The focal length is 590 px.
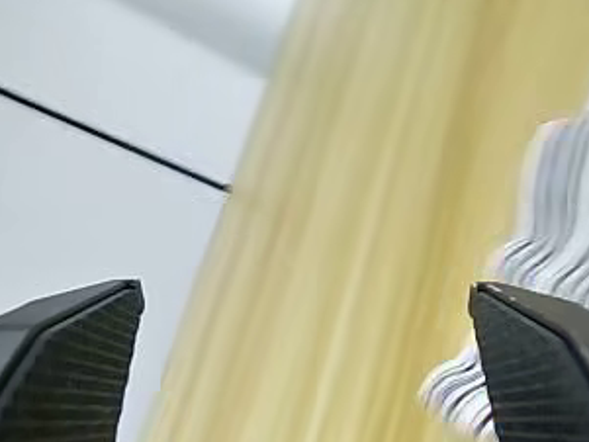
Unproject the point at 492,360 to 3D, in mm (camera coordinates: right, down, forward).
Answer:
(31, 22, 91)

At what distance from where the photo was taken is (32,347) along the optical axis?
0.070m

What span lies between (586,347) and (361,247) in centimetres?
41.3

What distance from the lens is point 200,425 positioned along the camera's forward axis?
2.205ft

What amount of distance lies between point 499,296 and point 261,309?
0.563 meters

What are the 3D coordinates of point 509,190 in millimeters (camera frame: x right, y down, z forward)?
(123, -17, 335)

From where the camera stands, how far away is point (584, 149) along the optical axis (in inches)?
11.11

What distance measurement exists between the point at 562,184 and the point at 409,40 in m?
0.307

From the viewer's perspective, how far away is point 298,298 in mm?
560

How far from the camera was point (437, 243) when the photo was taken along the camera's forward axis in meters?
0.382

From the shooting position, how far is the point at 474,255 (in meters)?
0.342

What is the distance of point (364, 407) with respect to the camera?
1.254ft

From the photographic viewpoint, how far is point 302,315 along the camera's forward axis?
53.4 centimetres

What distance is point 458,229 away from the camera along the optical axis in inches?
14.45

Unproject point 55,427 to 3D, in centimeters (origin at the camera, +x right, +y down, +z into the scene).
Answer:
(-2.9, 2.5, 7.2)

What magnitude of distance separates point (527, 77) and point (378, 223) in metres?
0.158
